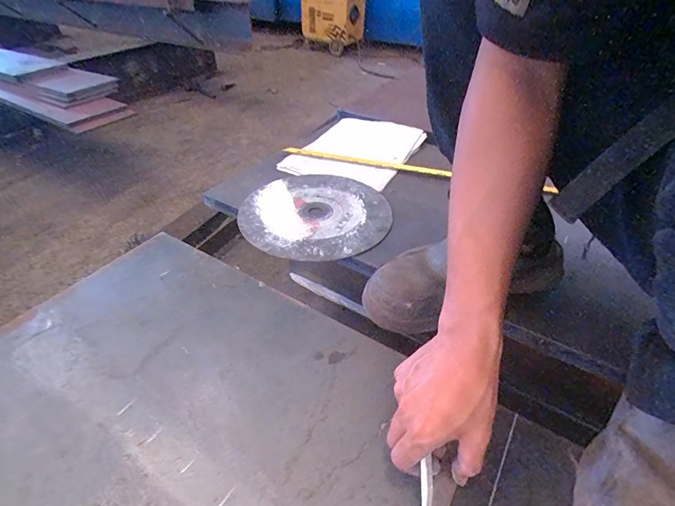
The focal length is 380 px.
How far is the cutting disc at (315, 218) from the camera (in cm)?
66.0
